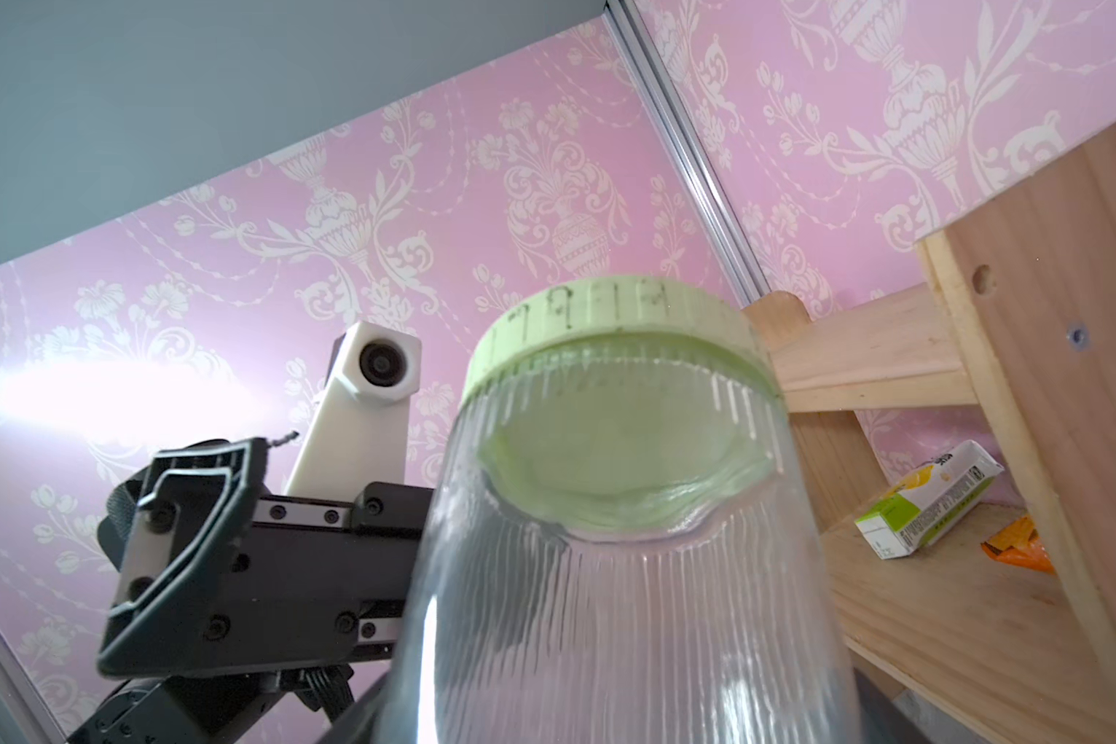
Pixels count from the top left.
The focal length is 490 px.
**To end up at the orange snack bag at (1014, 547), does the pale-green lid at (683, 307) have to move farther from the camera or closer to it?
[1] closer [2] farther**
2

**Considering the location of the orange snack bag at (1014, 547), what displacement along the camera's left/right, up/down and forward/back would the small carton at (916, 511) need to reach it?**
right 1.7 cm, down 1.0 cm, back 9.1 cm

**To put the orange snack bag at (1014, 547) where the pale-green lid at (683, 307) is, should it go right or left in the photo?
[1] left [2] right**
1

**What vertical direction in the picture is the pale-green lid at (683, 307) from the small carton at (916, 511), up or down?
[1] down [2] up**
2

